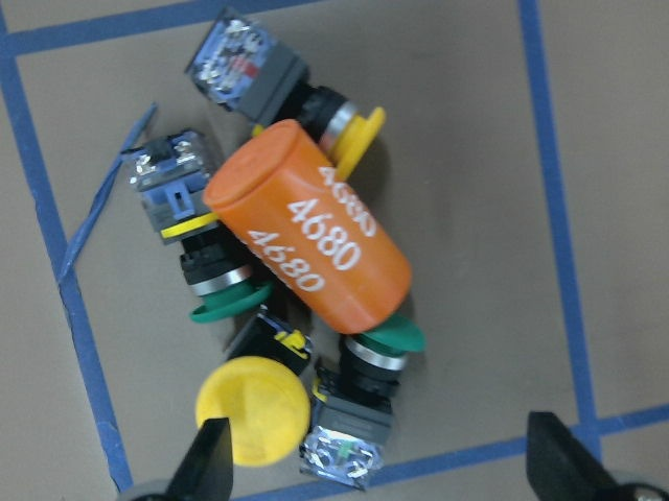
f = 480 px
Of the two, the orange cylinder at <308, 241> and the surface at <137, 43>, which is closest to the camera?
The orange cylinder at <308, 241>
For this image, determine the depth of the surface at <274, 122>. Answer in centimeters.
Roughly 19.7 centimeters
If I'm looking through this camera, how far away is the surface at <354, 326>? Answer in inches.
Roughly 7.8 inches
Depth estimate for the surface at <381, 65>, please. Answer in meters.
Roughly 0.225 meters
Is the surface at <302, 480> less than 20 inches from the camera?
Yep
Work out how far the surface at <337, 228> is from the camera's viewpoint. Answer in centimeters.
Roughly 17.5 centimeters
